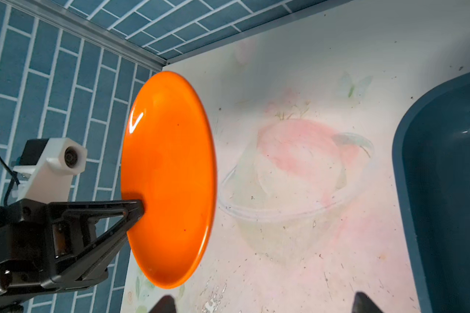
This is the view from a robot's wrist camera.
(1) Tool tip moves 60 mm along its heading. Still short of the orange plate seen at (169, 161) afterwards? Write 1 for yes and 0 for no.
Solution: 1
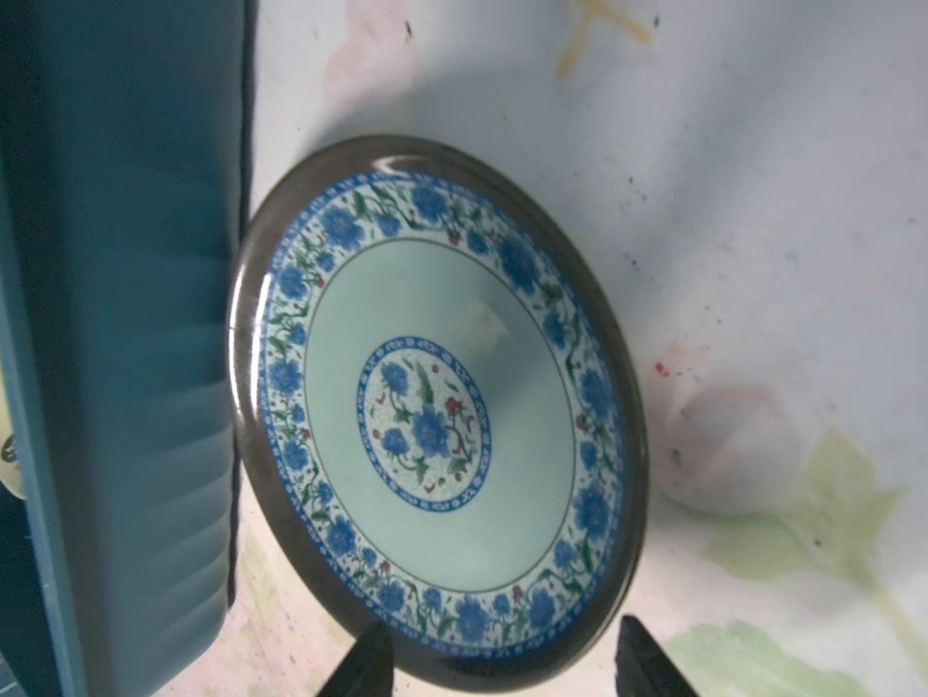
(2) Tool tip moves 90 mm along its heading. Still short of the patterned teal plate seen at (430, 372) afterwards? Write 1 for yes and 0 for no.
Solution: 0
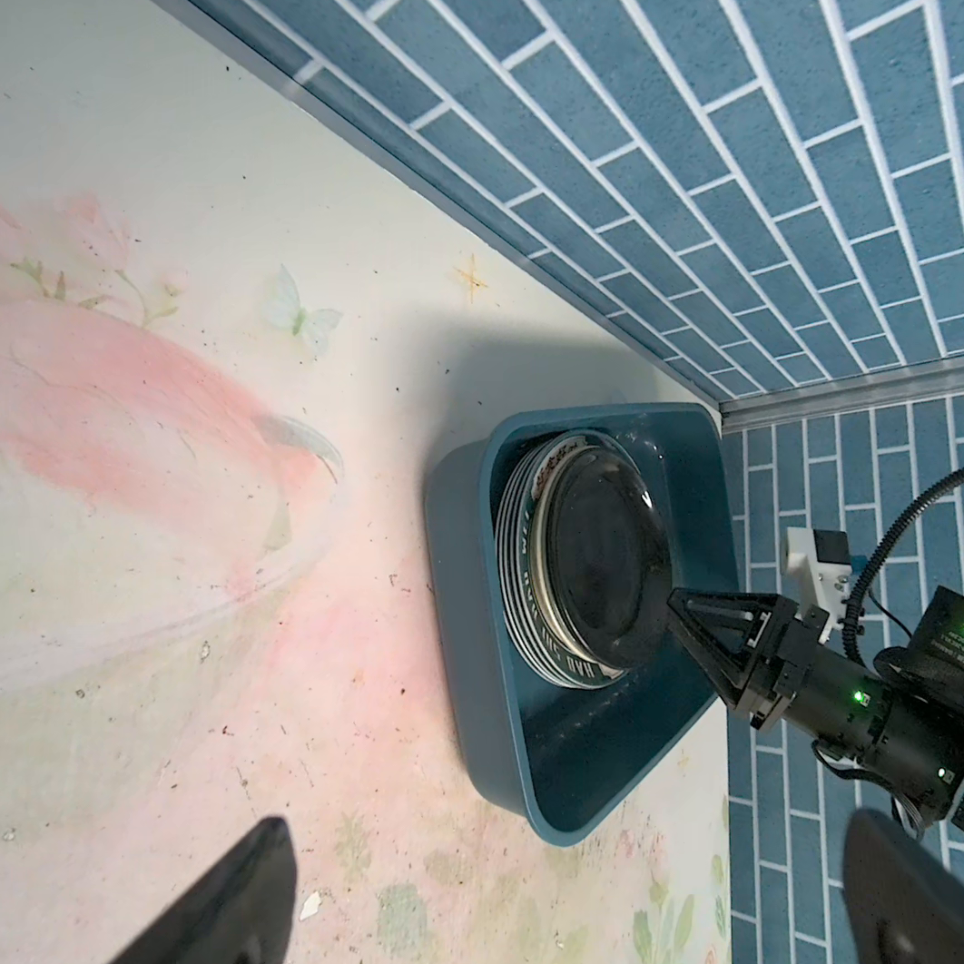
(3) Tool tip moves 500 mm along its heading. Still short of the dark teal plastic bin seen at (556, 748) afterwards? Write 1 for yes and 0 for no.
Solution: 0
